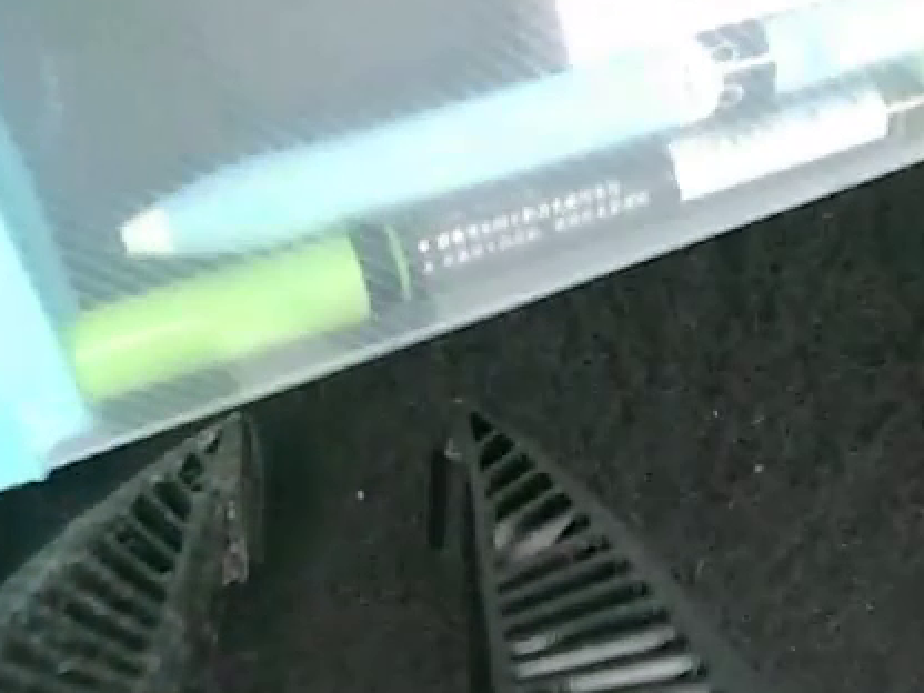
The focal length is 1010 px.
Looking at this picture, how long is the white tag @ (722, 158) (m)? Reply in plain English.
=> A ruler laid along the white tag @ (722, 158) would read about 0.035 m.
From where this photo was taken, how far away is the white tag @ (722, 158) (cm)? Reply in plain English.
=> Relative to the camera, the white tag @ (722, 158) sits at a depth of 15.1 cm.
